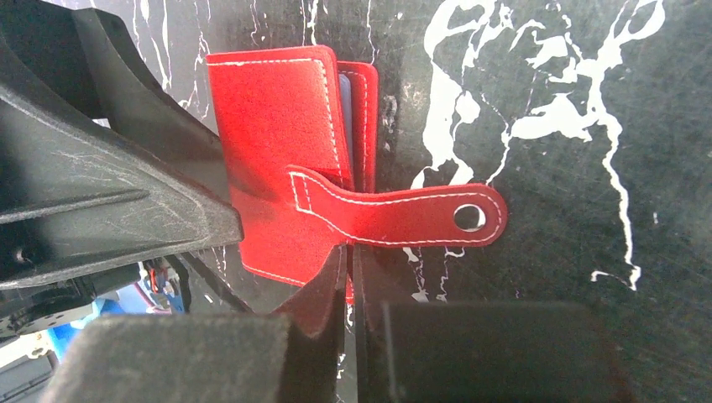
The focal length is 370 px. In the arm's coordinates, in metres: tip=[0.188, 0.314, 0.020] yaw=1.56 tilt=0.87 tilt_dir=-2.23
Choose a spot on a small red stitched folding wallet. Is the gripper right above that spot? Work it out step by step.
Small red stitched folding wallet: pixel (307, 203)
Going straight down, the gripper lands at: (367, 243)
Offset right in the picture ≈ -0.014 m
Offset up in the picture ≈ 0.021 m
Picture right, in the arm's axes = (cos(yaw), sin(yaw)) = (cos(1.56), sin(1.56)) = (0.011, 1.000)
Picture up, in the arm's axes = (-sin(yaw), cos(yaw)) = (-1.000, 0.011)
Move = offset right × picture right + offset up × picture up = -0.014 × (0.011, 1.000) + 0.021 × (-1.000, 0.011) = (-0.021, -0.014) m
Target = tip + move = (0.188, 0.314) + (-0.021, -0.014) = (0.167, 0.300) m
Length of the move = √((-0.021)² + (-0.014)²) = 0.025 m
Lined up (within 0.02 m)? 0.025 ≥ 0.02, so no
